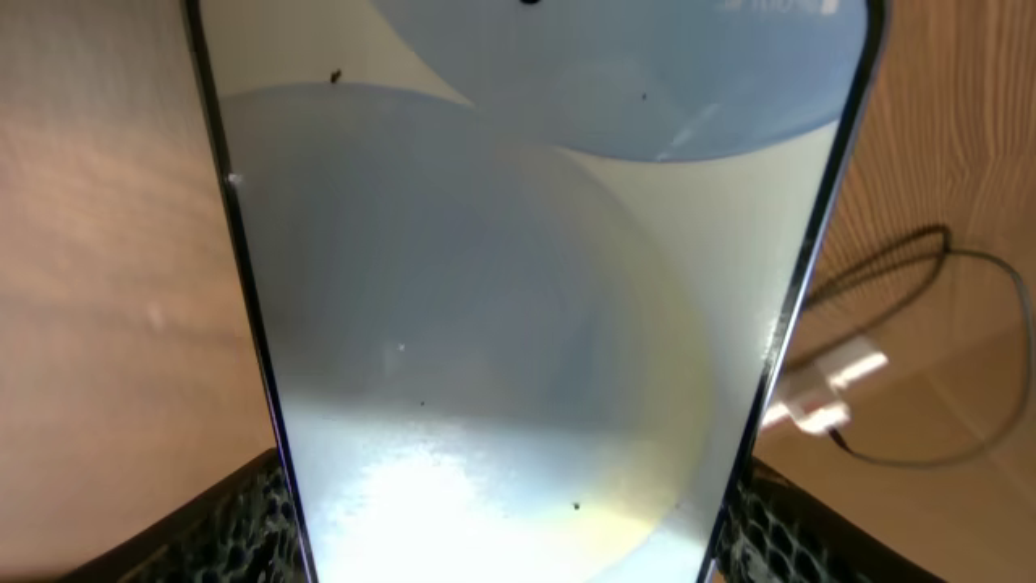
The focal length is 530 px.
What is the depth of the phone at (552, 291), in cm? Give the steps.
Physical size: about 7.4 cm
Edge pixels: (245, 291), (803, 291)
Size in the image = 803 - 245 = 558 px
Distance = focal length * physical size / size in the image = 530 * 7.4 / 558 = 7.0 cm
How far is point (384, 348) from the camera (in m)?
0.074
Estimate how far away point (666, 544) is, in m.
0.089
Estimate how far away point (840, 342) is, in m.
0.519
